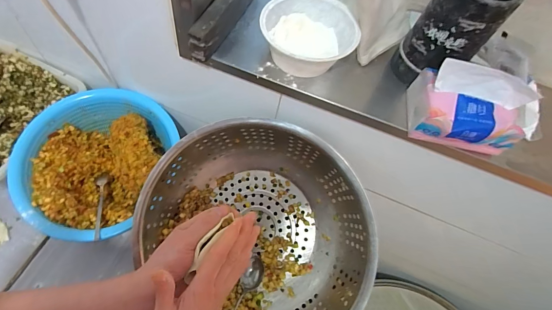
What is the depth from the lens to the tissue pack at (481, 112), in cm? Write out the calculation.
Edge pixels: (406, 92), (537, 122)
Physical size across the line of sight ~ 17.5 cm
Apparent size = sqrt((537 - 406)**2 + (122 - 92)**2) = 134 px
Focal length ~ 310 px
Depth = focal length * physical size / apparent size = 310 * 17.5 / 134 = 40.5 cm
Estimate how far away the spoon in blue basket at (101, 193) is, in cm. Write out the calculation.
Edge pixels: (103, 175), (94, 240)
Physical size across the line of sight ~ 13.1 cm
Apparent size = sqrt((103 - 94)**2 + (240 - 175)**2) = 66 px
Depth = focal length * physical size / apparent size = 310 * 13.1 / 66 = 61.5 cm
